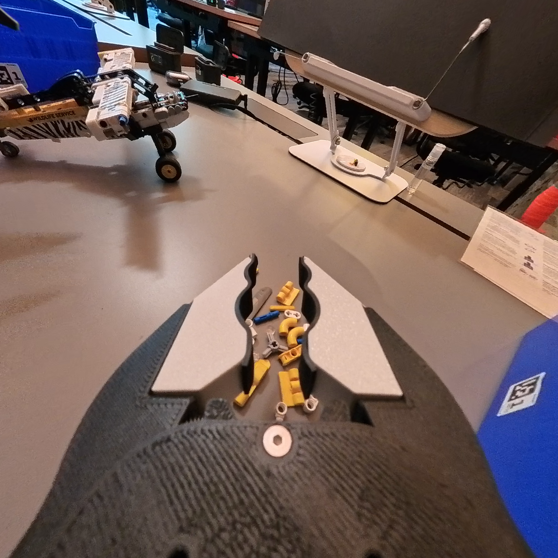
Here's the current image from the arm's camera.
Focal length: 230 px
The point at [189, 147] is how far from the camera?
That's 38.8 cm.
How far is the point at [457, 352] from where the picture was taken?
Around 22.8 cm.
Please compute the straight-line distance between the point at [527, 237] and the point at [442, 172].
Looks like 164.0 cm.
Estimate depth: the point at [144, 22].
Looks like 119.7 cm.
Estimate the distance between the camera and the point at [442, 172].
Maybe 172.7 cm.
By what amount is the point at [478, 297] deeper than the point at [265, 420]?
13.6 cm more distance.
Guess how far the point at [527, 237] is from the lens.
44.3 cm.
